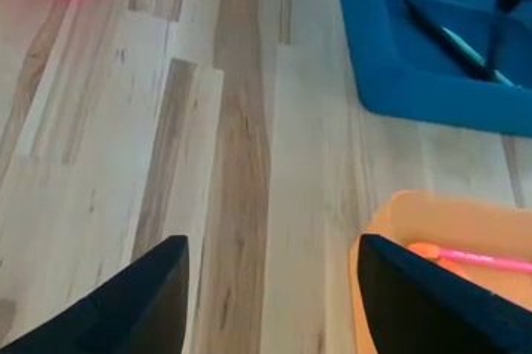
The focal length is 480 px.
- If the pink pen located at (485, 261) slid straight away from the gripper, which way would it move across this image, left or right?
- Right
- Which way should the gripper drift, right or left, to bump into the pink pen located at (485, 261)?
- Right
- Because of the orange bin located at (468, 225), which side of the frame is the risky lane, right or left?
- Right
